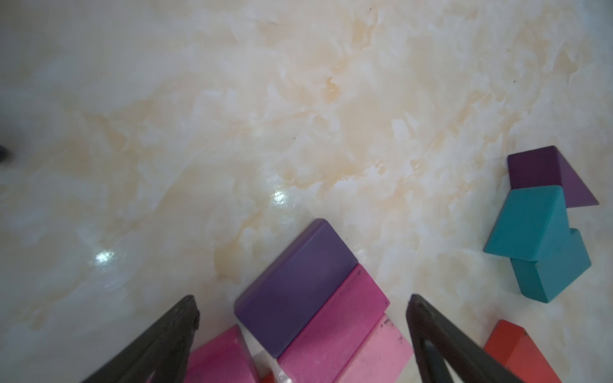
Fingertips: closer than 10 centimetres to the dark purple triangular block seen at x=539, y=166? (yes/no)

no

Determine the left-right offset of the magenta brick seen at x=324, y=346 from the fingertips. I need it in centimetres. Reply in plain English.

Looks like 1.0 centimetres right.

From fingertips to the teal block seen at x=531, y=230, what's the distance? I need it in centimetres. Reply in plain English.

approx 15.9 centimetres

What up/down adjustment of the end effector, in its own frame, centers it on the magenta brick seen at x=324, y=346? I need it in centimetres. Reply in plain English.

Roughly 2.5 centimetres down.

